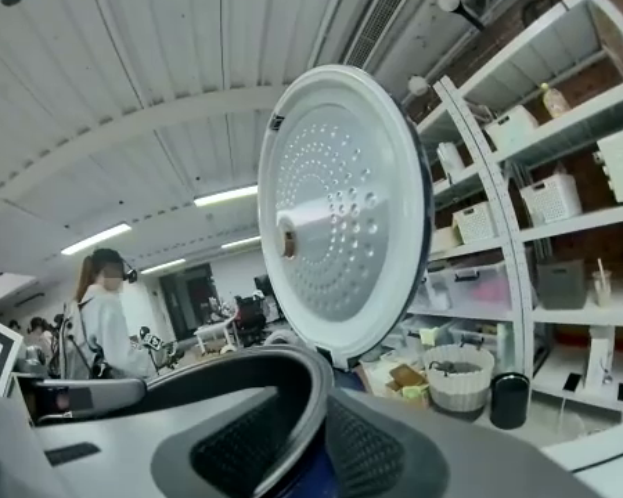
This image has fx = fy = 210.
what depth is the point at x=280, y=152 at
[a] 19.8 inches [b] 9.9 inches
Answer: b
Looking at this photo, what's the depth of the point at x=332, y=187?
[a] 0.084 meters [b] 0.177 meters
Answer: b
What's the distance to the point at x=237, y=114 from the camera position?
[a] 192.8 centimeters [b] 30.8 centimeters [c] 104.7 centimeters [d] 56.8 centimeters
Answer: a
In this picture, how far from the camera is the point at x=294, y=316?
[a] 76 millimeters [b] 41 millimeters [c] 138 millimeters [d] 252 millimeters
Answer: d
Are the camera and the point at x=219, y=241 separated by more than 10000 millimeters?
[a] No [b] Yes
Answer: a
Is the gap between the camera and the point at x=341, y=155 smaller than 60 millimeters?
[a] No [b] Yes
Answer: a
